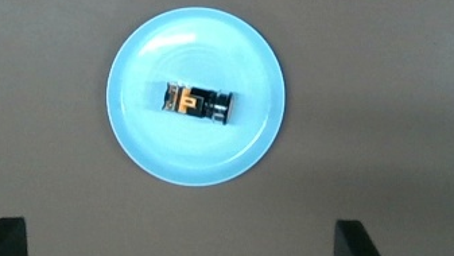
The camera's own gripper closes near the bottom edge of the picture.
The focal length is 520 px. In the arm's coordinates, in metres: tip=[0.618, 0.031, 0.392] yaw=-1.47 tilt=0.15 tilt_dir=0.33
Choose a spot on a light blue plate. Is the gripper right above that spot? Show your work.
Light blue plate: pixel (206, 49)
Where the gripper would land: (217, 129)
Offset right in the picture ~ -0.010 m
Offset up in the picture ~ 0.085 m
Picture right, in the arm's axes = (cos(yaw), sin(yaw)) = (cos(-1.47), sin(-1.47)) = (0.101, -0.995)
Picture up, in the arm's axes = (-sin(yaw), cos(yaw)) = (0.995, 0.101)
Move = offset right * picture right + offset up * picture up = -0.010 * (0.101, -0.995) + 0.085 * (0.995, 0.101) = (0.084, 0.019) m
Goal = tip + move = (0.618, 0.031) + (0.084, 0.019) = (0.702, 0.050) m
Length of the move = sqrt(0.084**2 + 0.019**2) = 0.086 m
Lined up (within 0.02 m)? 0.086 >= 0.02, so no
